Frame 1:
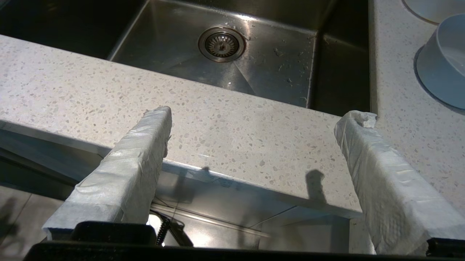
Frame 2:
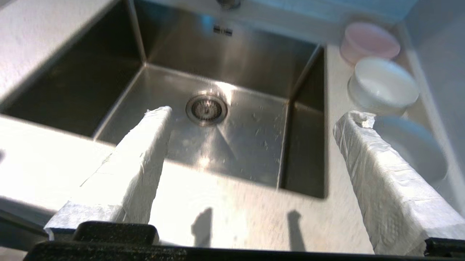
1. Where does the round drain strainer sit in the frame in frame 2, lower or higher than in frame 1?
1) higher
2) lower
2)
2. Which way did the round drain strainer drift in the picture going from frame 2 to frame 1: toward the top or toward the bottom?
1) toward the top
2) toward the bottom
1)
